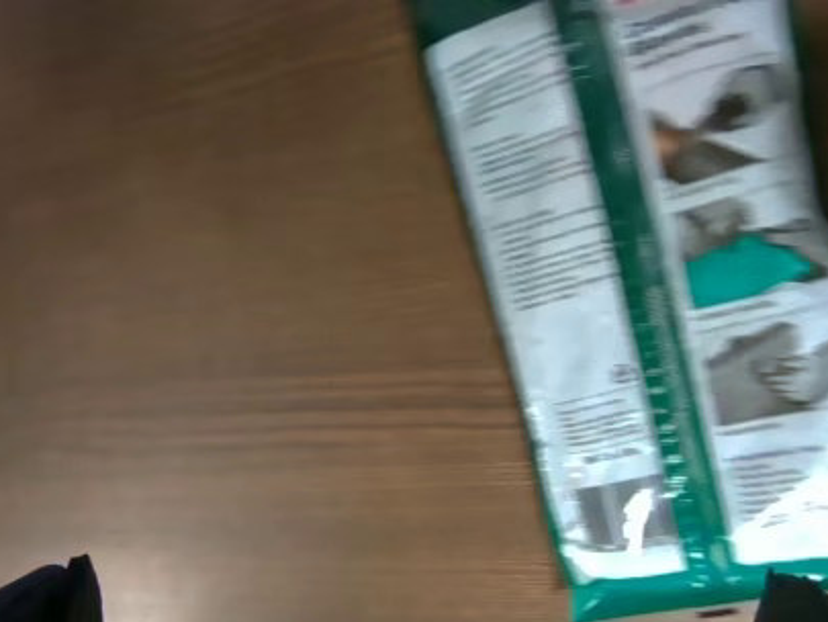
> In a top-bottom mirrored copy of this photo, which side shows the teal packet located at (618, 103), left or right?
right
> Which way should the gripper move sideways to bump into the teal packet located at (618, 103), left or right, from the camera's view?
right
